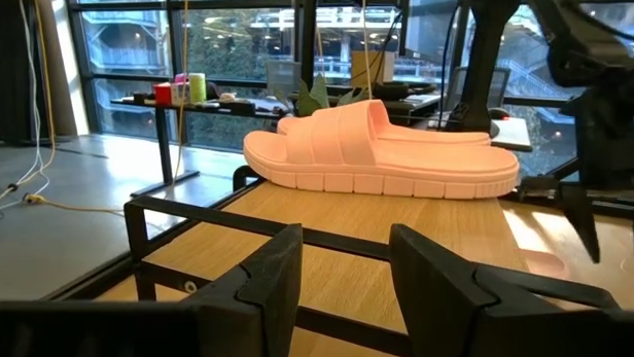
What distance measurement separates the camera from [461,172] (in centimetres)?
25.6

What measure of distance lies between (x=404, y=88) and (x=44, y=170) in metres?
3.484

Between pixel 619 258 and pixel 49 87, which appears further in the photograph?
pixel 49 87

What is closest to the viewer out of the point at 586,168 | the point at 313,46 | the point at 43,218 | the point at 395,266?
the point at 395,266

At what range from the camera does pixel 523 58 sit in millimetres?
2687

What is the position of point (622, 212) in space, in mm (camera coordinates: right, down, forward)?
(574, 64, 618)

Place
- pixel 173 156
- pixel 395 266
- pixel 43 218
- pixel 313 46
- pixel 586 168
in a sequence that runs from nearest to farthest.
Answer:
pixel 395 266 < pixel 586 168 < pixel 313 46 < pixel 43 218 < pixel 173 156

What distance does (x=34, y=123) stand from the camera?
3.512 metres

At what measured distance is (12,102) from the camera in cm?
344.2

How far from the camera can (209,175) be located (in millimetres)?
3047

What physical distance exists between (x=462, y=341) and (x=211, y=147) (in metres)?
3.701

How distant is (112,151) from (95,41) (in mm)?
1321

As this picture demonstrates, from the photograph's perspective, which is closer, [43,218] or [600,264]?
[600,264]

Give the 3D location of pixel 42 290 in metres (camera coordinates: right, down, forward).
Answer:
(-1.326, 0.542, 1.592)

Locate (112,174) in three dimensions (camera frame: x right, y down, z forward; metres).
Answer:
(-1.887, -0.038, 3.063)

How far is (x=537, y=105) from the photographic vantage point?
274.5 cm

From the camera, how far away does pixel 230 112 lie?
6.757ft

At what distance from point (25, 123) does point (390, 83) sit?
4147mm

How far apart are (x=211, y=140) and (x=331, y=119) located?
348.9 cm

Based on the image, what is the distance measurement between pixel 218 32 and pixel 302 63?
2.631 m

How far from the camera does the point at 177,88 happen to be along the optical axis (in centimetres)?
227.5

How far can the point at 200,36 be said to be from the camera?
3.454 meters

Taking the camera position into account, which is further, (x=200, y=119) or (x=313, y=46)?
(x=200, y=119)
